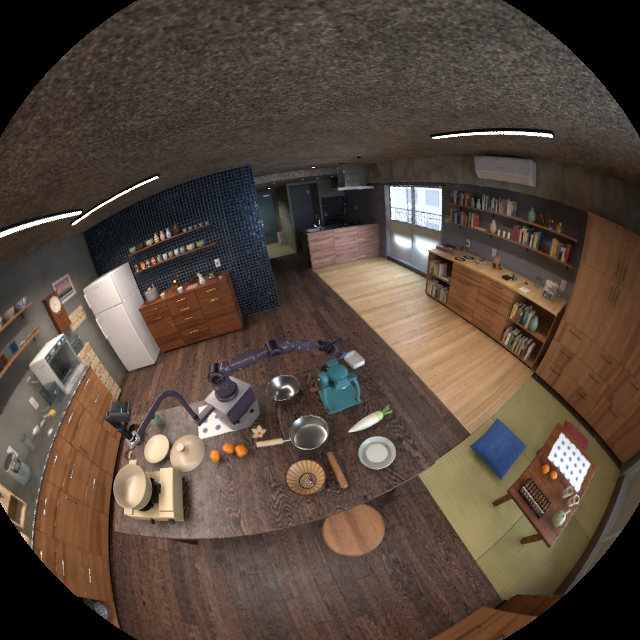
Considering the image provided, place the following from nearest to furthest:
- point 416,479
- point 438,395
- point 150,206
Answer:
point 416,479
point 438,395
point 150,206

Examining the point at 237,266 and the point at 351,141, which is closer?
the point at 351,141

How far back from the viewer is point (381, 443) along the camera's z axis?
0.87 m

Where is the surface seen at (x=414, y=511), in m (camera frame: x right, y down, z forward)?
(0.644, 1.306, 1.017)

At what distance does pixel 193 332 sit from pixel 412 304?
10.896 ft

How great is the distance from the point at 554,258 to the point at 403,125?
2070 mm

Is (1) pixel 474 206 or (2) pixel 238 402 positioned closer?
(2) pixel 238 402

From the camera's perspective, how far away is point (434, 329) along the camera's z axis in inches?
104.42

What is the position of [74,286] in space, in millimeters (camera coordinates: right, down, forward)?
(-3343, -456, 1652)

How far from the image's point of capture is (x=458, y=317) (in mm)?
2790

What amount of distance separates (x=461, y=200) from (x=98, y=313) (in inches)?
209.36

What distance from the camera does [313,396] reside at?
116.6 centimetres

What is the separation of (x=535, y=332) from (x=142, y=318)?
5137mm

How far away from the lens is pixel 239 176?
245.8 cm

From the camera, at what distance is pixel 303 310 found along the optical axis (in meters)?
3.46

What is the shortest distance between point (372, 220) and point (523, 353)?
4518 millimetres

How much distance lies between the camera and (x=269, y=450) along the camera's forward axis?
0.91 metres

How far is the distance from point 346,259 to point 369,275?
102.2cm

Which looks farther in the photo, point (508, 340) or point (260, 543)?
point (508, 340)

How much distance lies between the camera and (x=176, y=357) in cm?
278.6

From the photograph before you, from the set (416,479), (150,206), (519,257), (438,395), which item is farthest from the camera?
(150,206)

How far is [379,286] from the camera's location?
3872 millimetres

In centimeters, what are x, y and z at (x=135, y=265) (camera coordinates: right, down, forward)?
(-263.6, -77.9, 233.7)
